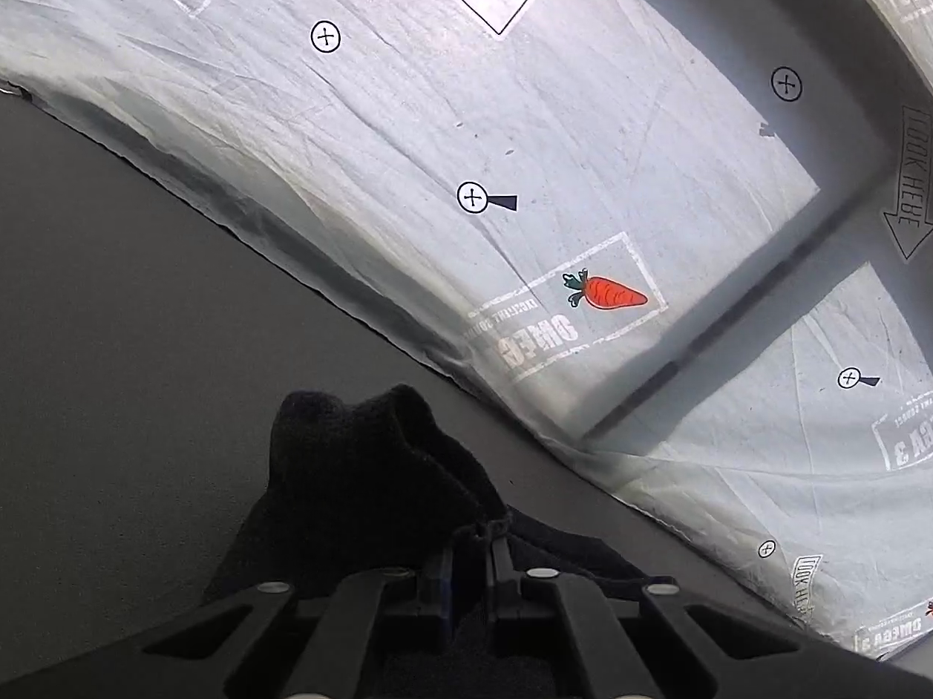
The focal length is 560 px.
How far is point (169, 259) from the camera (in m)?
0.366
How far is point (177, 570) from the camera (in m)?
0.238
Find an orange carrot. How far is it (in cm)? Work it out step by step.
Location: (605, 294)
Endpoints: (567, 287), (642, 293)
Apparent size = sqrt((642 - 567)**2 + (293 - 287)**2) = 75 px
Real size ~ 6.7 cm
Distance from the camera = focal length * real size / apparent size = 560 * 6.7 / 75 = 50.0 cm
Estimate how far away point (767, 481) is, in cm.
58.2
